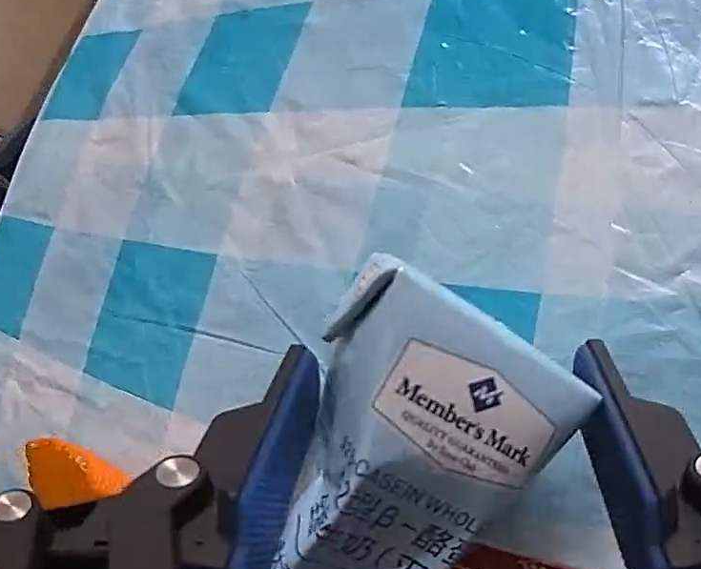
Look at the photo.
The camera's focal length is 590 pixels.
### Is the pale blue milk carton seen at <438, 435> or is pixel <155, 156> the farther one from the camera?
Pixel <155, 156> is deeper.

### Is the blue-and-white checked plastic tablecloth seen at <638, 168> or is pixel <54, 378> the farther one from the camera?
Pixel <54, 378> is deeper.

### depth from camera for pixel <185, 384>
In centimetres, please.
Pixel <185, 384> sits about 19.0 centimetres away.

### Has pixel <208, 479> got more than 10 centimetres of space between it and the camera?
nope

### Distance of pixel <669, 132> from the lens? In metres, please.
Somewhere near 0.139 metres.

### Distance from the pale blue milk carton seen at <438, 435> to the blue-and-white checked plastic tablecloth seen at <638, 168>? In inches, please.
Looks like 3.8 inches.

